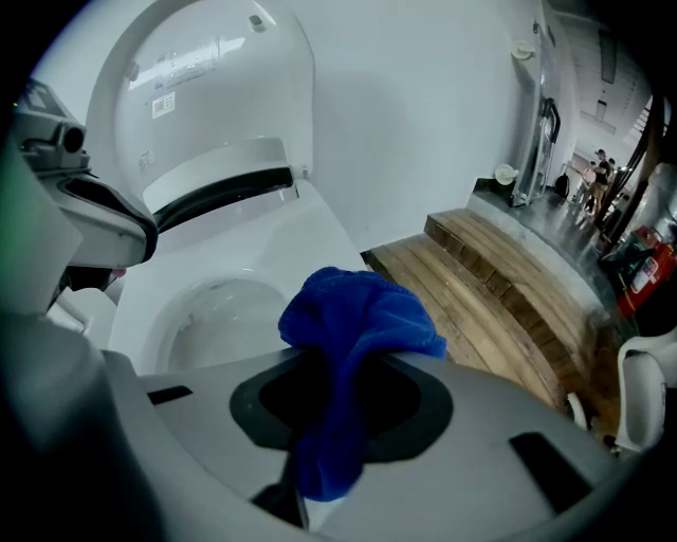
In camera coordinates, the bunched blue cloth seen at <354, 312> has a depth of 11cm.
In camera coordinates, the surface at <481, 198> has a depth of 71cm.
In camera coordinates, the surface at <346, 266> has a depth of 17cm.
In camera coordinates, the surface at <270, 148> has a depth of 24cm.
